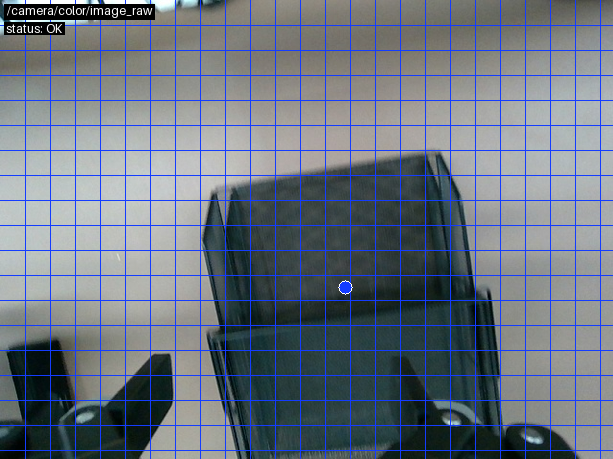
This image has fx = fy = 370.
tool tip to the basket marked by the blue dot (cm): 31.3
